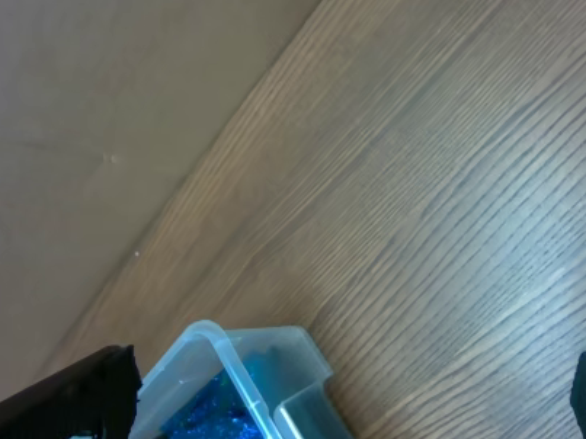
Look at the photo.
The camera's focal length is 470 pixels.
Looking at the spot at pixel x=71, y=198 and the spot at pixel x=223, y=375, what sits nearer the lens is the spot at pixel x=223, y=375.
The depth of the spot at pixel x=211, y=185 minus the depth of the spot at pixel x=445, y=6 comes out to 0.173 meters.
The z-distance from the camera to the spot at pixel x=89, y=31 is 0.439 meters.
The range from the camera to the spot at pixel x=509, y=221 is 0.388 meters.
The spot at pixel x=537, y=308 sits 0.372 meters from the camera.
